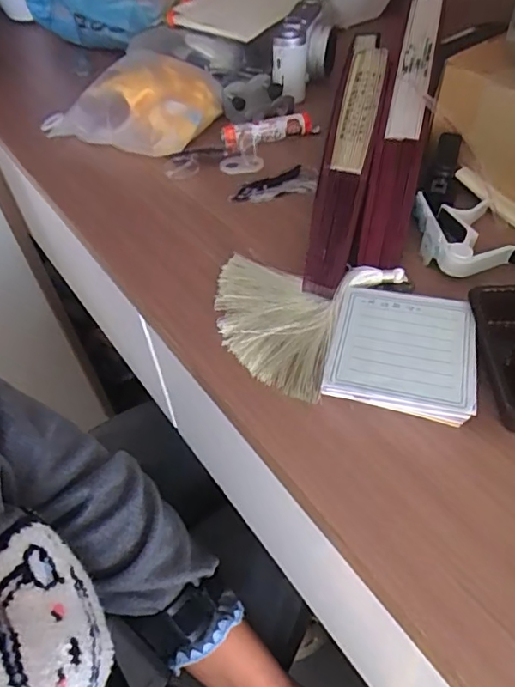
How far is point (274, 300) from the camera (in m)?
0.353
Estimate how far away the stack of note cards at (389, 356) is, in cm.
29.5
